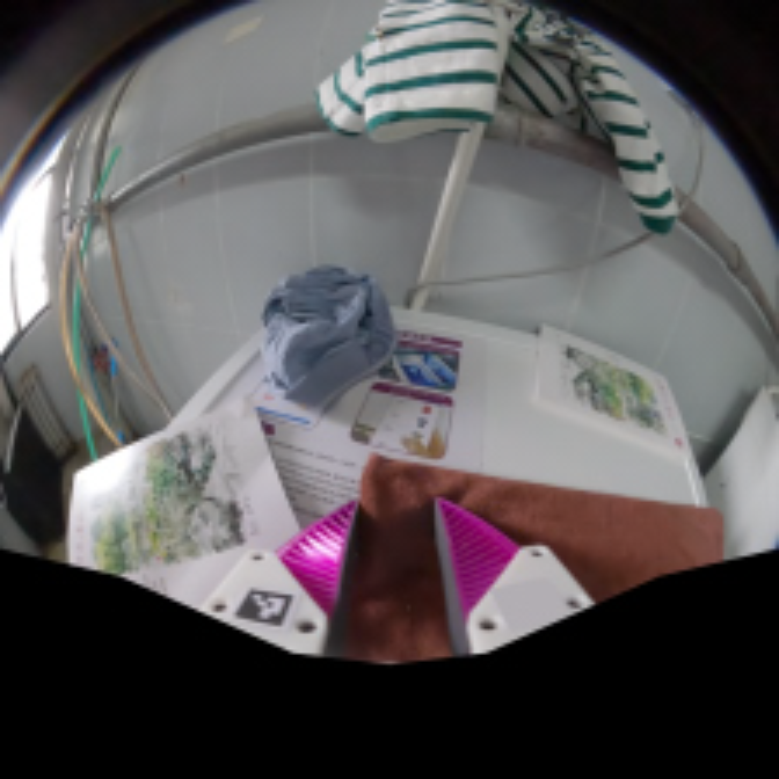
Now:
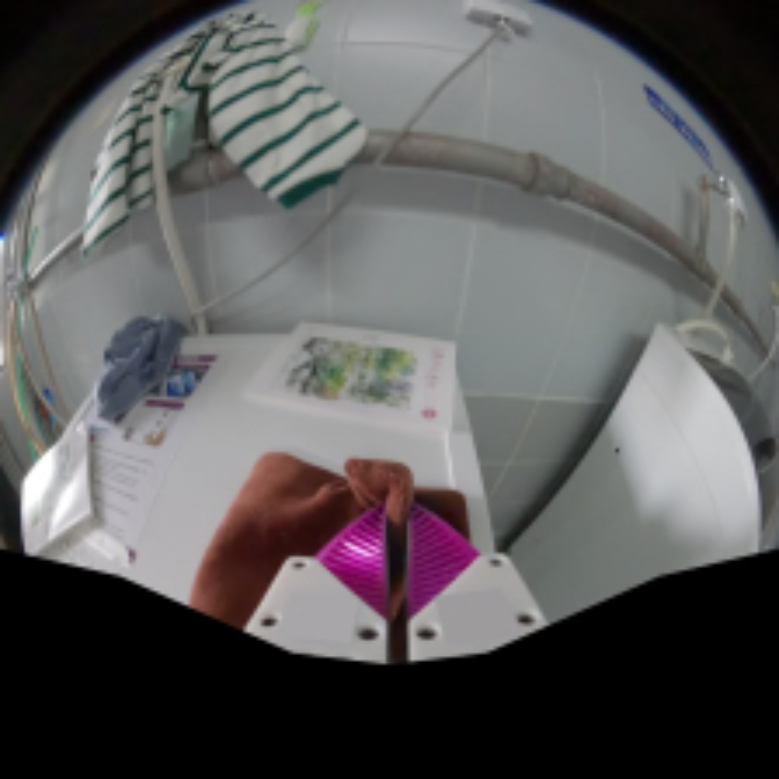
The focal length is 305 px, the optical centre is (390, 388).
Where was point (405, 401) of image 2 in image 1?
[663, 429]
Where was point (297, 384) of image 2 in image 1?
[586, 398]
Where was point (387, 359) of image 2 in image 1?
[636, 385]
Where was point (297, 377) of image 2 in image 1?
[581, 389]
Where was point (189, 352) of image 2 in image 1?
[410, 329]
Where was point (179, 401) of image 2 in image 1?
[439, 394]
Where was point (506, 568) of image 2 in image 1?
on the gripper
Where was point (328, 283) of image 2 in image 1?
[580, 292]
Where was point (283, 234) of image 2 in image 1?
[550, 228]
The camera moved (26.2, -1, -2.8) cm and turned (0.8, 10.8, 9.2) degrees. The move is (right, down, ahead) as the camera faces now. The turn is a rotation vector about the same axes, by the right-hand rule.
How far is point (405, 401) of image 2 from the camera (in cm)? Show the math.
Same point in image 1: (663, 429)
Lens distortion: too large to triangulate
Estimated depth ≈ 33.1 cm
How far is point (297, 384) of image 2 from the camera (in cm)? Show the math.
Same point in image 1: (586, 398)
Lens distortion: too large to triangulate
Estimated depth ≈ 34.4 cm
